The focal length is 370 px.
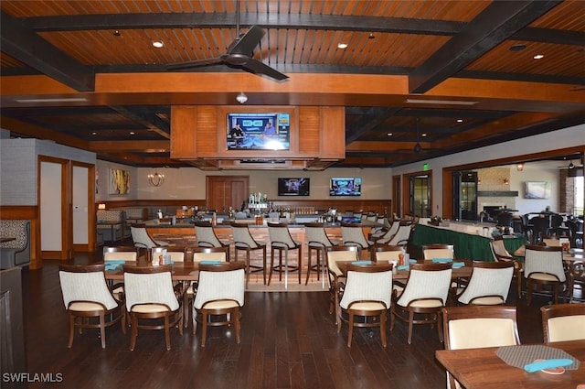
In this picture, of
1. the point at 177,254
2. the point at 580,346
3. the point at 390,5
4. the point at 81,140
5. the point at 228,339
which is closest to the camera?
the point at 580,346

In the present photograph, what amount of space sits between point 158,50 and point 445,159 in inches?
401

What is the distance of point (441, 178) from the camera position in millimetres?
12438

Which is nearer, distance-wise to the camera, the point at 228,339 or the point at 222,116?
the point at 228,339

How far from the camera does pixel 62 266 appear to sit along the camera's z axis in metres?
3.83

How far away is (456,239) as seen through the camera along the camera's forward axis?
8.58m

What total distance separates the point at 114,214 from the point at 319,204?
8.32 metres

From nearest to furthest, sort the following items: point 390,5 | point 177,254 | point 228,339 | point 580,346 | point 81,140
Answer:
point 580,346 → point 390,5 → point 228,339 → point 177,254 → point 81,140

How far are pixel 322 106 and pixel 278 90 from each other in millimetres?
1660

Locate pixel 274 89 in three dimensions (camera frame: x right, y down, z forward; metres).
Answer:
(-0.24, -1.43, 5.05)

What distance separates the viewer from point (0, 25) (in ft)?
11.2

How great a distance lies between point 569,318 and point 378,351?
1964 millimetres

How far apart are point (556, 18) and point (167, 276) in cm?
469

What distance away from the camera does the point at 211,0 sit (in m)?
3.48

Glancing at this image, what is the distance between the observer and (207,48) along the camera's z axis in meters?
4.55

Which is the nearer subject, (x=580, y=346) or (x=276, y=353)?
(x=580, y=346)

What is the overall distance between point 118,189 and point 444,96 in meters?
12.6

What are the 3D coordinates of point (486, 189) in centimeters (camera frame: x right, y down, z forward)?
(817, -23, 1565)

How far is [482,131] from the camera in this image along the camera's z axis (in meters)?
9.28

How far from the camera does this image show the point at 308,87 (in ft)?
16.7

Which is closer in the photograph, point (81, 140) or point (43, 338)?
point (43, 338)

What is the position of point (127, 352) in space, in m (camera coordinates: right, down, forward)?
(-1.74, 1.67, 3.93)

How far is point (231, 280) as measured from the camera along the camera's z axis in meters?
3.98
